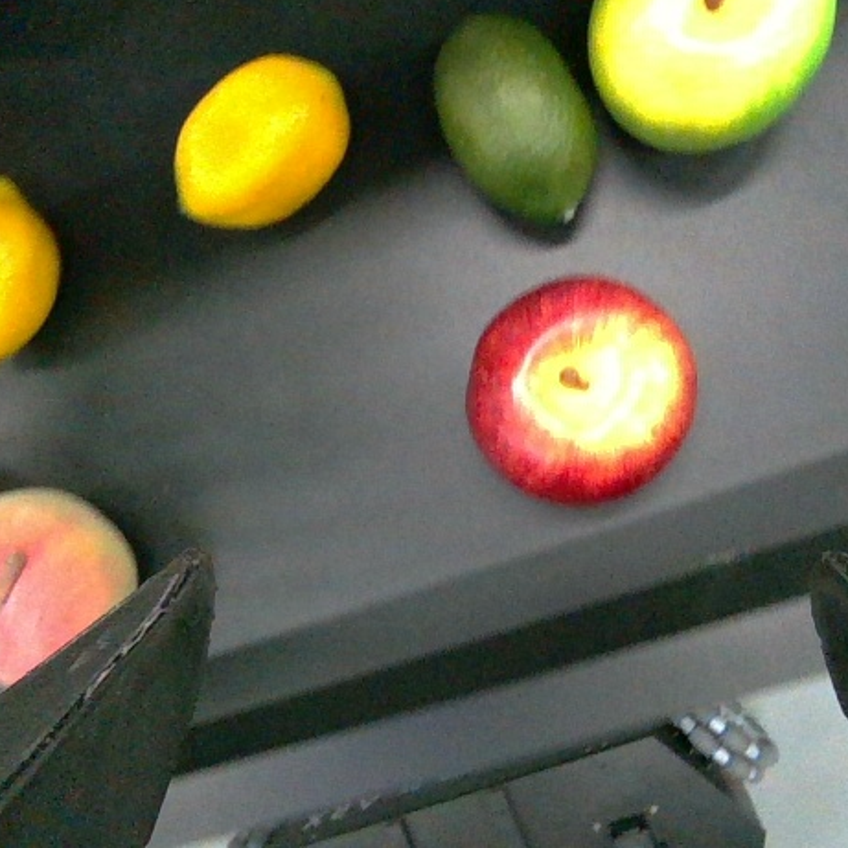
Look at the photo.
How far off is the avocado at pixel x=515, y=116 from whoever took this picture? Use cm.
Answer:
about 27.3 cm
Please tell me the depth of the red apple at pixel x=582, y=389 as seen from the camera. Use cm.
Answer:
about 25.2 cm
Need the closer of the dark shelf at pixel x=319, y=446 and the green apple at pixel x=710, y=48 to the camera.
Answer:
the green apple
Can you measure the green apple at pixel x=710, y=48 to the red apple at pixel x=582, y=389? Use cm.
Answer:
about 12.7 cm
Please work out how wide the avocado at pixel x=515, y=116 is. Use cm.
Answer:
about 5.5 cm
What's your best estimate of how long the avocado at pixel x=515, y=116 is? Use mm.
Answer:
about 87 mm
